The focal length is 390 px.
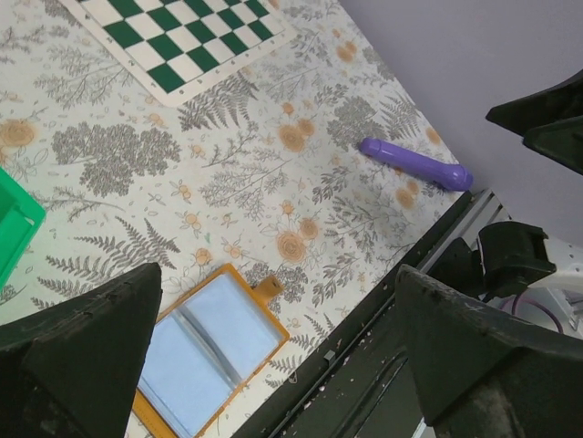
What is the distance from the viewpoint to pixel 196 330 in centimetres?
36.0

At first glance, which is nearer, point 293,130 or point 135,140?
point 135,140

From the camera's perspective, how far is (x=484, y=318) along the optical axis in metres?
0.093

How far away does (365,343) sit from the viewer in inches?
18.80

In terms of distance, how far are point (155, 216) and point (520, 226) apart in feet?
1.482

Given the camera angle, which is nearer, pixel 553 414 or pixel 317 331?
pixel 553 414

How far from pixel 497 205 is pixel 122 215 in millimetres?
724

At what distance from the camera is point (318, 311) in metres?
0.462

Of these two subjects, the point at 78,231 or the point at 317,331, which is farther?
the point at 317,331

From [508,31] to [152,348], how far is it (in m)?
0.744

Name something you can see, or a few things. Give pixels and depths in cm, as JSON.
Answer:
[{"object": "purple cylinder", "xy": [416, 164], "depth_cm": 66.4}]

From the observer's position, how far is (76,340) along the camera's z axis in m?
0.085

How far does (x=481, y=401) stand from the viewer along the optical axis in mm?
85

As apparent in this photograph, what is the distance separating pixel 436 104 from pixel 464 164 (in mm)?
137

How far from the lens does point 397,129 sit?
729 mm

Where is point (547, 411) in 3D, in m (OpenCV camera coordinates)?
(0.042, 0.031, 0.064)

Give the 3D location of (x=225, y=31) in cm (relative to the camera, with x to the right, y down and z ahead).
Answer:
(-9.9, -28.1, 58.5)

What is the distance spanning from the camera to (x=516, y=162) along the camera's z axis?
0.763 metres
